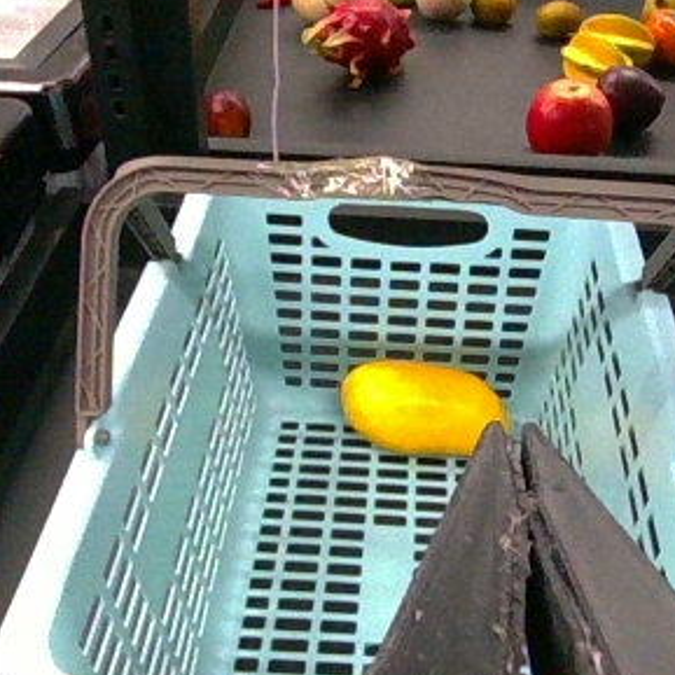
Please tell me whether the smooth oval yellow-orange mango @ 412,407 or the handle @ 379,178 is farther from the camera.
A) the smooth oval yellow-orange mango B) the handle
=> A) the smooth oval yellow-orange mango
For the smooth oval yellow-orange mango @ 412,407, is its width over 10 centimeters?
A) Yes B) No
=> B) No
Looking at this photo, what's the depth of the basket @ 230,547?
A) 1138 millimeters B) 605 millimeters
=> B) 605 millimeters
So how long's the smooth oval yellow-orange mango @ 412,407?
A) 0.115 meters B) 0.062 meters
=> A) 0.115 meters
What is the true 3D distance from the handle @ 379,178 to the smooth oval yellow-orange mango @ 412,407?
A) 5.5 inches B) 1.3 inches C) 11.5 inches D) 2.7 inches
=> C) 11.5 inches
